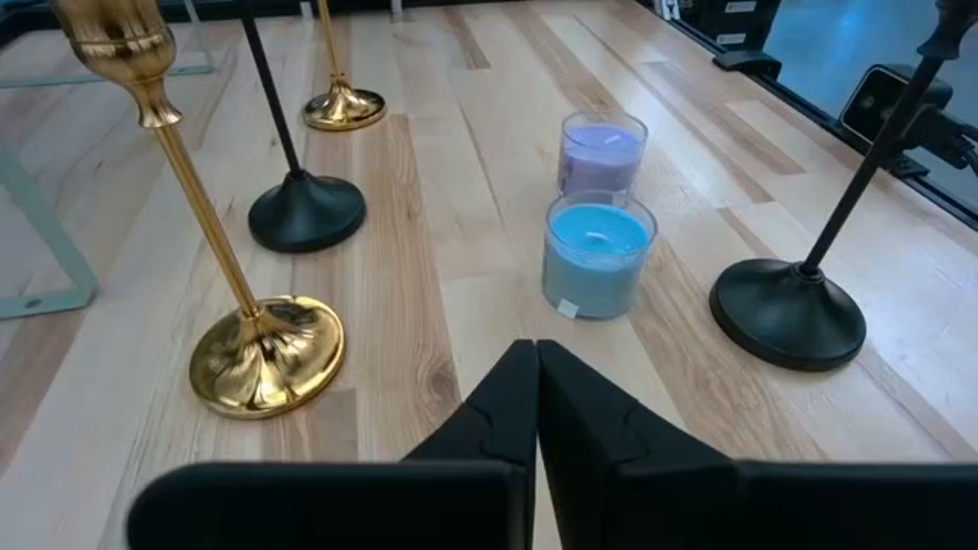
Query: Which side, right or left, should the arm veer to deliberately nudge the black stemmed holder at (x=786, y=312)?
Options: right | left
Result: right
Query: For someone being photographed and looking back at this camera, is the black stemmed holder at (x=786, y=312) on their left or right?
Options: right | left
Result: left
